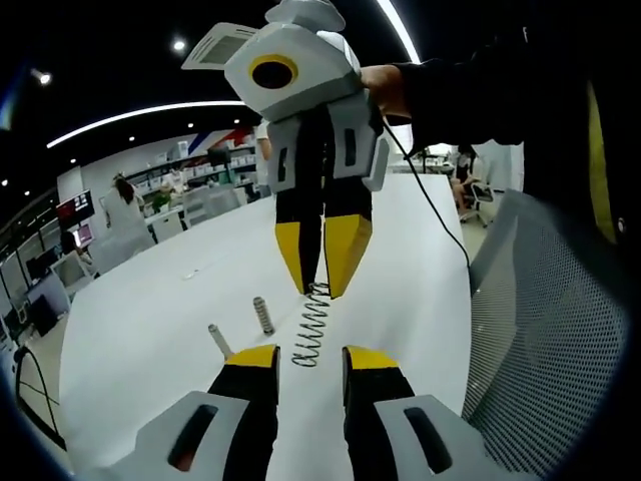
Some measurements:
How much further away from here is pixel (x=354, y=339) than pixel (x=294, y=147)?
A) 108 millimetres B) 16 millimetres C) 30 millimetres D) 57 millimetres
A
How much further away from here is pixel (x=330, y=369) than pixel (x=241, y=73)?
A) 122 millimetres B) 63 millimetres C) 455 millimetres D) 235 millimetres
A
How much further away from here is pixel (x=176, y=298) than pixel (x=330, y=273)?
A) 733 millimetres B) 441 millimetres C) 1219 millimetres D) 265 millimetres
D
